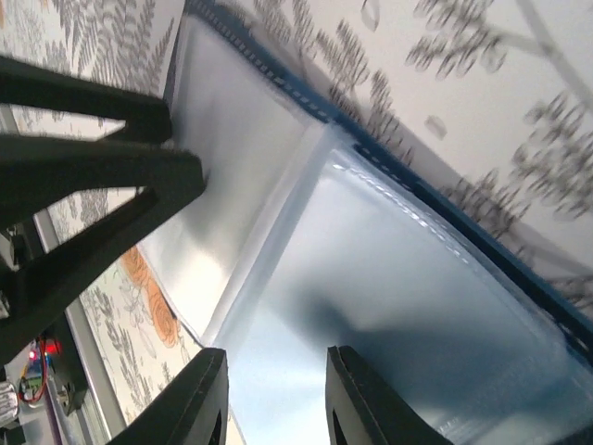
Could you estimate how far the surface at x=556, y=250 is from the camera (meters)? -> 0.068 meters
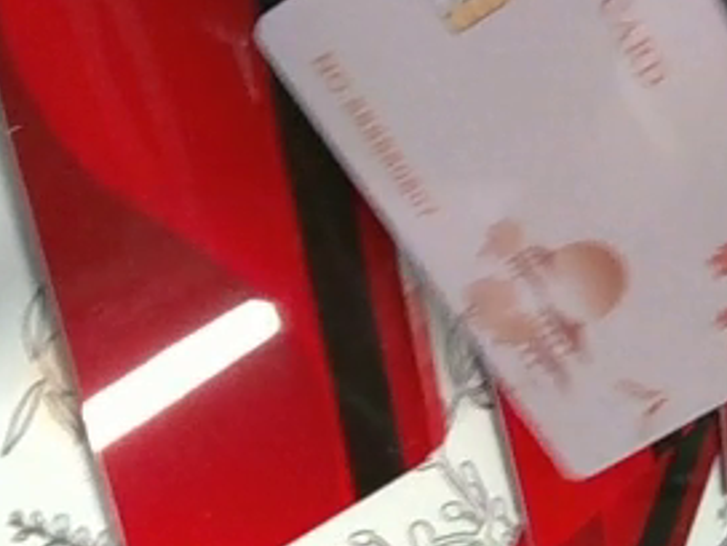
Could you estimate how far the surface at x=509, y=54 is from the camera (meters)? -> 0.151 meters
